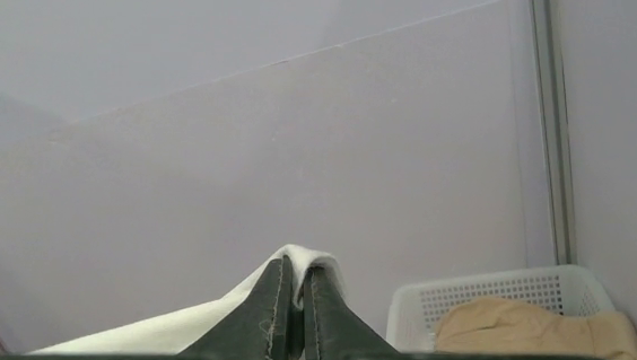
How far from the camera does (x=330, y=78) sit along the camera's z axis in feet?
2.686

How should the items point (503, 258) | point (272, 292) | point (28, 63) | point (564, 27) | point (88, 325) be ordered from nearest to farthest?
point (272, 292), point (564, 27), point (28, 63), point (503, 258), point (88, 325)

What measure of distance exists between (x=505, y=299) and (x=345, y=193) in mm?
358

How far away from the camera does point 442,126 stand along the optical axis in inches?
33.07

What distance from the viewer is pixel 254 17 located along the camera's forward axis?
2.588ft

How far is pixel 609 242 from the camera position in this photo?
73.2 cm

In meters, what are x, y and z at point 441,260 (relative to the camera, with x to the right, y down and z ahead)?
(0.234, 0.154, 0.932)

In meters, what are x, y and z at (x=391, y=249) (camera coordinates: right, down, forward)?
(0.138, 0.134, 0.929)

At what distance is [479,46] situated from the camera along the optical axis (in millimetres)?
791

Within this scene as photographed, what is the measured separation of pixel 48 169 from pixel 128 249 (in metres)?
0.209

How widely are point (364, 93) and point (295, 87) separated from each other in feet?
0.376

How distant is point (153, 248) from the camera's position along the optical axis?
950mm

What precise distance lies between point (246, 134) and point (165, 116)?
0.145 m

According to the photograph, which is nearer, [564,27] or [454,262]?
[564,27]

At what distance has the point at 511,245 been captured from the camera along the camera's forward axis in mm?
913

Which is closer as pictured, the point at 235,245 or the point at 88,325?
the point at 235,245

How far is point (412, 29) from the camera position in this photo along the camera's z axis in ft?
2.582

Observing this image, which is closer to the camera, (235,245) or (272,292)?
(272,292)

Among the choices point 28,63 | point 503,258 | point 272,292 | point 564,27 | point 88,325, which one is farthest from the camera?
point 88,325

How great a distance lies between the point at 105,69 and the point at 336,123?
0.399 meters

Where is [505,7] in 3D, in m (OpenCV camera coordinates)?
(0.285, -0.262, 0.769)

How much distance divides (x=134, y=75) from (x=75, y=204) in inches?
11.38

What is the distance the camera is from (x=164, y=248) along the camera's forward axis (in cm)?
94.9
